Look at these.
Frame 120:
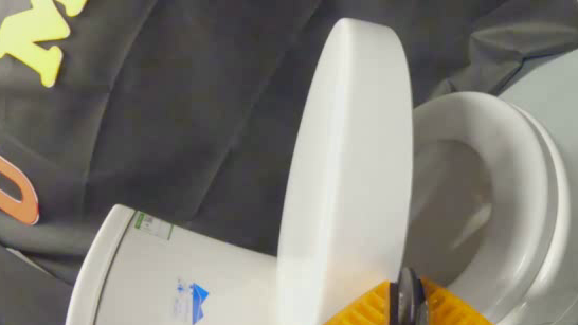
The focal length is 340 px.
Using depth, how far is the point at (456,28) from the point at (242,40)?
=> 62.5 centimeters
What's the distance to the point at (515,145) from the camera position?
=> 24.6 centimeters
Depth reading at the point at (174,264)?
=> 51.9 centimeters
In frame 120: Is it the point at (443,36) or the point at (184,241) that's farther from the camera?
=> the point at (443,36)
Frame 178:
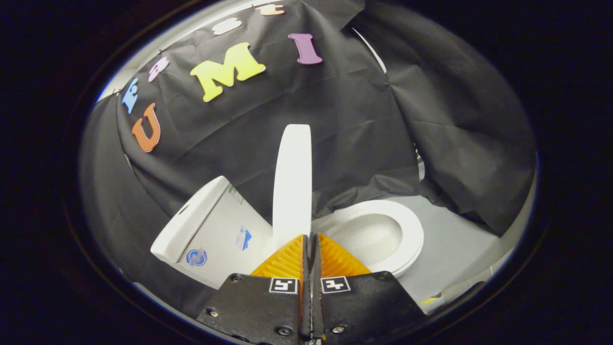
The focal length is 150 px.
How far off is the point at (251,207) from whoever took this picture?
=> 52.2 centimeters
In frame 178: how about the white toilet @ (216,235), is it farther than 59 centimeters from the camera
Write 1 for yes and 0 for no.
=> 0
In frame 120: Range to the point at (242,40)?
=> 87.3 centimeters
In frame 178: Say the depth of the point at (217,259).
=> 23.7 centimeters
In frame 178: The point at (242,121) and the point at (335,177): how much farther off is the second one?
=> 35.6 centimeters
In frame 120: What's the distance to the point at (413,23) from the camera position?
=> 85.7 centimeters
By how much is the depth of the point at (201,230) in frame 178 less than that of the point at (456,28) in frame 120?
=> 59.9 centimeters
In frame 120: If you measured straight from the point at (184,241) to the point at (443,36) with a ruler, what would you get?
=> 91.5 centimeters
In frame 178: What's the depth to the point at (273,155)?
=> 92.5 centimeters
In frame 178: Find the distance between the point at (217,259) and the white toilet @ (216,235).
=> 7.0 centimeters
